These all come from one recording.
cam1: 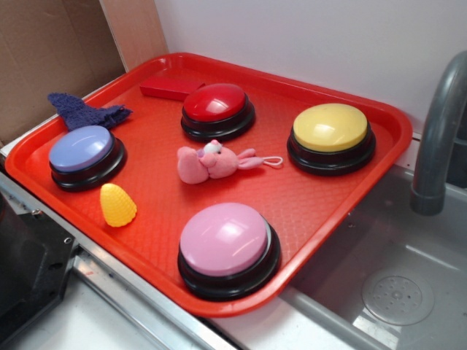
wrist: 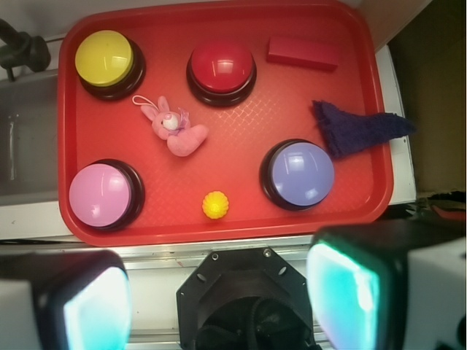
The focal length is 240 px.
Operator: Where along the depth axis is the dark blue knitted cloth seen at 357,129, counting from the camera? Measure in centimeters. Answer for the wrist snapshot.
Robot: 30.6 centimeters
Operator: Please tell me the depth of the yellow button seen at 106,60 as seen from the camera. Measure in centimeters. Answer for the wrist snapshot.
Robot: 29.1 centimeters
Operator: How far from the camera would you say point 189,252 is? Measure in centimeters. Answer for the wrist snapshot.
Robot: 31.6 centimeters
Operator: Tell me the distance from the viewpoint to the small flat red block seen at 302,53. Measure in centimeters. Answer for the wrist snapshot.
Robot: 31.5 centimeters
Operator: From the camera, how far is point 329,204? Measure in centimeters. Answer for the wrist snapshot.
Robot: 31.5 centimeters
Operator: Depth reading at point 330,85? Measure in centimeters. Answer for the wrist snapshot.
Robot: 32.6 centimeters
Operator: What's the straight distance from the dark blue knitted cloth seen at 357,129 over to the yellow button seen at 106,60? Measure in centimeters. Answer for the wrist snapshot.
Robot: 33.3 centimeters
